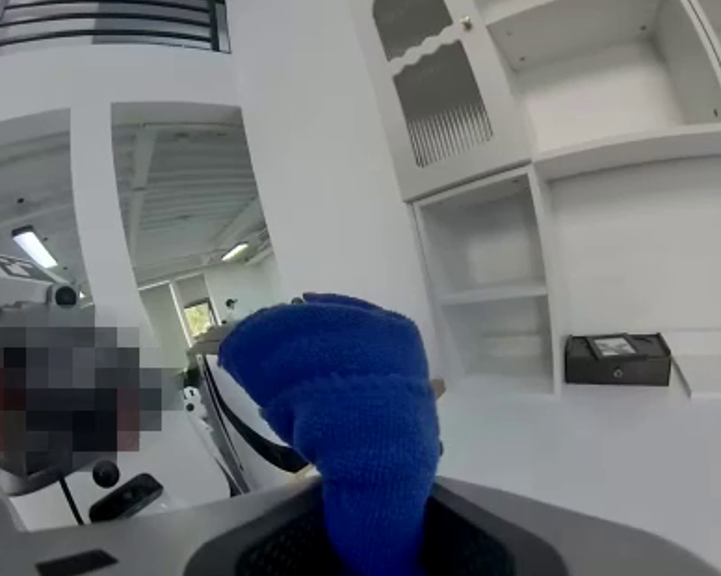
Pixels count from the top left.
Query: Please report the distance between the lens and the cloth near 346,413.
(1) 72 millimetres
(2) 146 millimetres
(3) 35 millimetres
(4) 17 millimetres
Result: 1
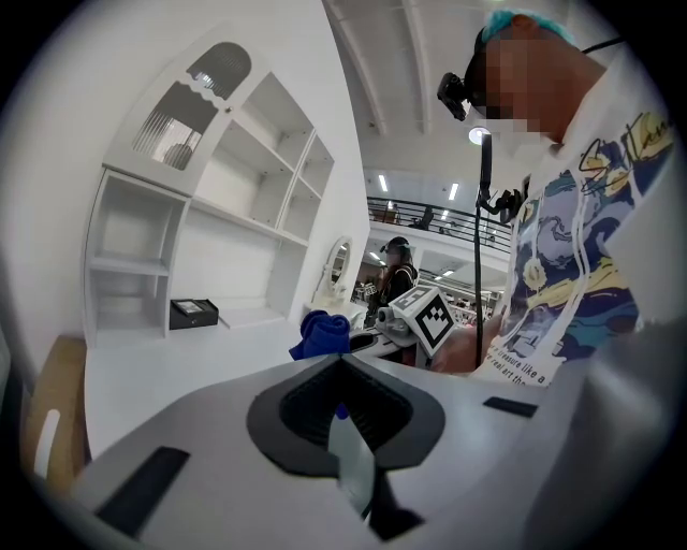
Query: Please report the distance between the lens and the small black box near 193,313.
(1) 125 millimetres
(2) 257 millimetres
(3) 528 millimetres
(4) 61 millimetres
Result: 3
